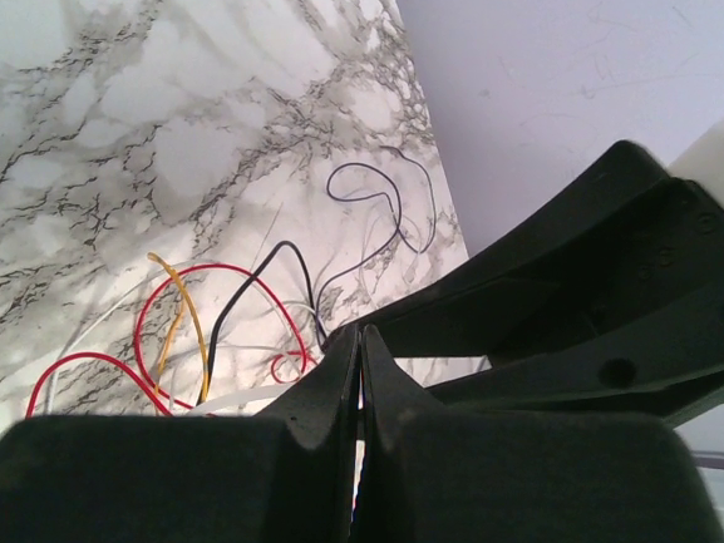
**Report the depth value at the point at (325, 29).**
The point at (325, 29) sits about 42.3 cm away.

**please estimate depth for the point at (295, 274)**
I'd say 34.3 cm.

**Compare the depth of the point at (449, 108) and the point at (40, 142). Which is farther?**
I think the point at (449, 108).

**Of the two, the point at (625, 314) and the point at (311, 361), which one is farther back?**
The point at (311, 361) lies farther out.

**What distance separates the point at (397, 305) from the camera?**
Approximately 16.7 cm.

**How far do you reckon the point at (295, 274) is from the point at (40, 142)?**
Roughly 17.2 cm.

